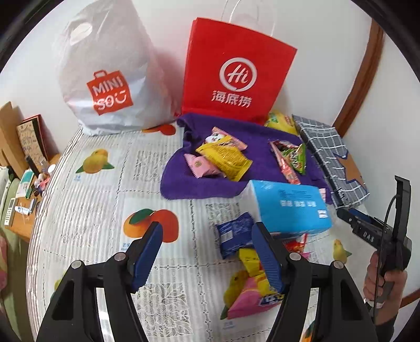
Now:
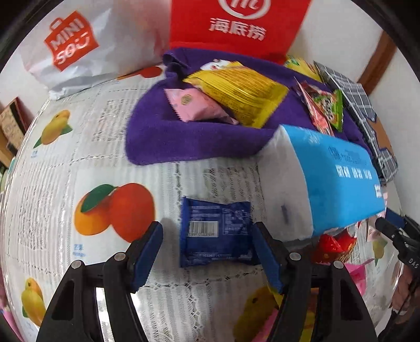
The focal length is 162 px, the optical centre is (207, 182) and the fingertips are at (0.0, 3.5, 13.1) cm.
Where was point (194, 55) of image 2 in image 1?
[199, 121]
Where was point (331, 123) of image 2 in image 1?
[296, 169]
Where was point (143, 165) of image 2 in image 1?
[170, 200]
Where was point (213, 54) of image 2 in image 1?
[213, 121]
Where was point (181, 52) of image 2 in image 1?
[190, 118]
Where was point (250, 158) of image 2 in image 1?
[233, 198]
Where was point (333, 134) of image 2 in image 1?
[296, 177]
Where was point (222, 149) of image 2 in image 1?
[217, 193]
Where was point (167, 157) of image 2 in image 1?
[185, 196]
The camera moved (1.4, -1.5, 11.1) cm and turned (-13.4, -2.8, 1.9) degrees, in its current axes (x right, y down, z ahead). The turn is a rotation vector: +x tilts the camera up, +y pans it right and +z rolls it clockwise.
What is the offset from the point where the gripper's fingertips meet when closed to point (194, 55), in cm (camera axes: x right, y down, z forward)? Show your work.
In image 1: (199, 121)
Lens distortion: too large to triangulate
Estimated depth ≈ 21.0 cm
Right of the camera ≈ -2.2 cm
Down from the camera ≈ -21.6 cm
From the fingertips = (right, down, depth) - fingertips = (-2.2, -21.6, 21.0) - (0.0, 3.5, 13.1) = (-2.2, -25.1, 7.9) cm
Is that point where the fingertips would close? no
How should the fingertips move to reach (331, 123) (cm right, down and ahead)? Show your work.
In image 1: (296, 169)
Lens distortion: too large to triangulate
Estimated depth ≈ 20.2 cm
Right of the camera ≈ 21.4 cm
Down from the camera ≈ -10.2 cm
From the fingertips = (right, down, depth) - fingertips = (21.4, -10.2, 20.2) - (0.0, 3.5, 13.1) = (21.4, -13.7, 7.1) cm
Is that point where the fingertips would close? no
